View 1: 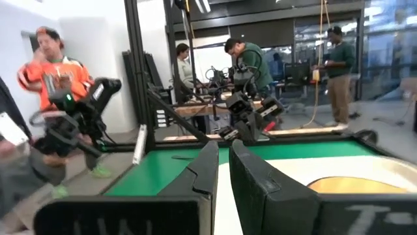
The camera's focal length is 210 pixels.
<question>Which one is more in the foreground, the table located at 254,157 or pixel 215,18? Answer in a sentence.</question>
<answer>The table located at 254,157 and pixel 215,18 differ in depth, and the closer of them is the table located at 254,157.</answer>
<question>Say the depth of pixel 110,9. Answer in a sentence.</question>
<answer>Pixel 110,9 appears at a camera distance of 4.2 m.</answer>
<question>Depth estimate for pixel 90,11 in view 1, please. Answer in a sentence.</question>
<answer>The camera sees pixel 90,11 in view 1 at a depth of 4.1 m.</answer>
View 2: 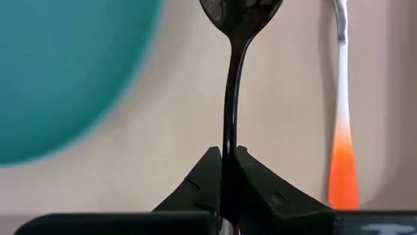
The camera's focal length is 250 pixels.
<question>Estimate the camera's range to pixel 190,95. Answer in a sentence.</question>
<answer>The scene depth at pixel 190,95 is 0.2 m.</answer>
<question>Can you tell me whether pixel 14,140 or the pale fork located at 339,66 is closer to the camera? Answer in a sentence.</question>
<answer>Comparing pixel 14,140 and the pale fork located at 339,66, the smaller distance from the camera belongs to the pale fork located at 339,66.</answer>
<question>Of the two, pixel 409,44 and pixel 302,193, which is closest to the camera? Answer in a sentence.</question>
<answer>Measured from the camera, the closer of pixel 409,44 and pixel 302,193 is pixel 302,193.</answer>
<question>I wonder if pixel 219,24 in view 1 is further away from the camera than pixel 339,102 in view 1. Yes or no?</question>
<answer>Yes</answer>
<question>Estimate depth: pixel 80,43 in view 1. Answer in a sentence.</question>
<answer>From where the picture was taken, pixel 80,43 in view 1 is about 4.2 m away.</answer>
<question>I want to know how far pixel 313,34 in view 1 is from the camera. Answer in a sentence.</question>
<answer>Pixel 313,34 in view 1 sits 4.5 m from the camera.</answer>
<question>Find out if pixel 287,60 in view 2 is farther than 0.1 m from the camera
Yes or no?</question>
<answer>Yes</answer>
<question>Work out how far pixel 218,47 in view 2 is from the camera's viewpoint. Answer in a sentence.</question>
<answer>The range from the camera to pixel 218,47 in view 2 is 0.2 m.</answer>
